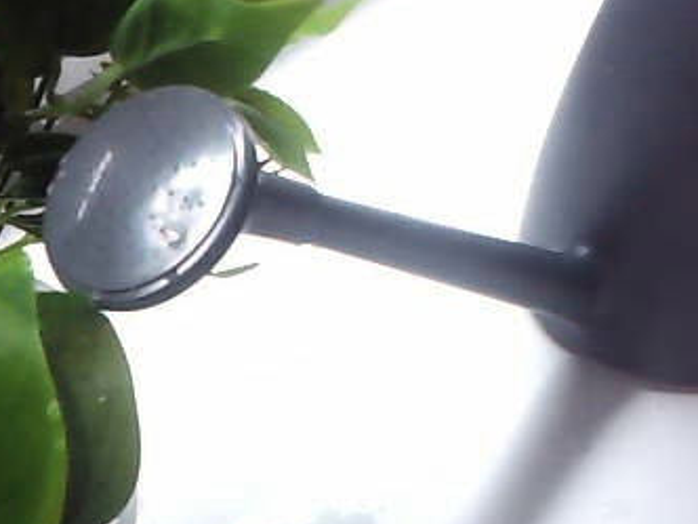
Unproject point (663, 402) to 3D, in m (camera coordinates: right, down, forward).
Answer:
(0.129, 0.058, 0.412)

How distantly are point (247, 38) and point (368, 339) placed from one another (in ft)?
0.732

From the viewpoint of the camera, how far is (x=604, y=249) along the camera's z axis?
0.376m

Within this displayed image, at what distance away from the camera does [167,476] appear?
402 millimetres

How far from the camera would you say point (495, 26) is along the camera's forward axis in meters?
0.595

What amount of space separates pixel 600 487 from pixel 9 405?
285 mm

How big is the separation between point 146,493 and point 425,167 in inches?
9.00

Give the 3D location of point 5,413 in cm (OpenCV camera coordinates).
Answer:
(-5.8, 2.6, 15.7)

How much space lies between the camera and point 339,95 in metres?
0.562

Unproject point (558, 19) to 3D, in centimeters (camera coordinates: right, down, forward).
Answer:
(12.6, -14.7, 59.3)

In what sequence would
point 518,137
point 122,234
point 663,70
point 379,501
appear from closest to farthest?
point 122,234 < point 663,70 < point 379,501 < point 518,137

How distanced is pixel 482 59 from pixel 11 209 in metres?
0.365

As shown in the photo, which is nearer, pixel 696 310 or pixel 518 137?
pixel 696 310

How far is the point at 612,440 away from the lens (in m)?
0.401

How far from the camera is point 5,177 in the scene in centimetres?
26.9

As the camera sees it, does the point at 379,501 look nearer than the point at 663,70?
No

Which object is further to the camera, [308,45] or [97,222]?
[308,45]

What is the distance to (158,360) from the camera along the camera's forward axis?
0.443m

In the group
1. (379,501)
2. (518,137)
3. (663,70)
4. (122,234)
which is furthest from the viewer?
(518,137)

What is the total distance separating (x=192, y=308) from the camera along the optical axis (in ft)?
1.518

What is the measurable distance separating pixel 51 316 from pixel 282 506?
21.0cm

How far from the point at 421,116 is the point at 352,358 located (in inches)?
6.69

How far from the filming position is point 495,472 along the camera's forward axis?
394mm
